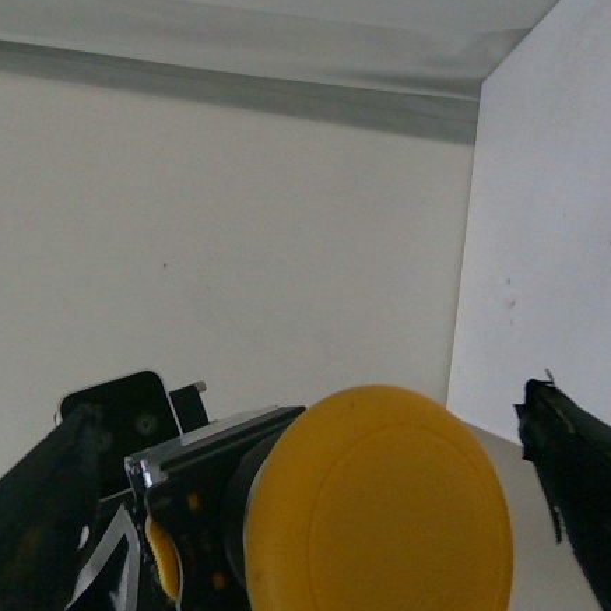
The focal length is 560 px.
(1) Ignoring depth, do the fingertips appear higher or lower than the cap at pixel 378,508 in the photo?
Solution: higher
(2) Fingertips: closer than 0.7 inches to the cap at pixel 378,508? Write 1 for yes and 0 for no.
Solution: 0
